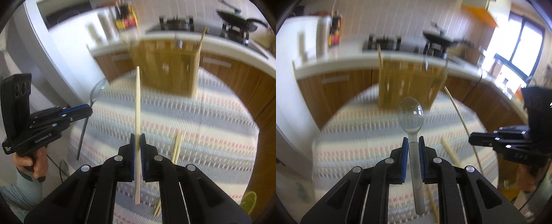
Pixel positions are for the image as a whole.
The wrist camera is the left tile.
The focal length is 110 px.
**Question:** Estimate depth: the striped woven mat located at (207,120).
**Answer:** 22.5 centimetres.

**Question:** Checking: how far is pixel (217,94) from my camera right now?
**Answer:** 25.3 centimetres.

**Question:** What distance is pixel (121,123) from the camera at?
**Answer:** 29.9 centimetres.

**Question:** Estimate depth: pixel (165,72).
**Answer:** 25.3 centimetres.

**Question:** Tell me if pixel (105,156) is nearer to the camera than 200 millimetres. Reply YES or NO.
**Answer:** NO.

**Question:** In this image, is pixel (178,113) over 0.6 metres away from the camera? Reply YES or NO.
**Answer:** NO.

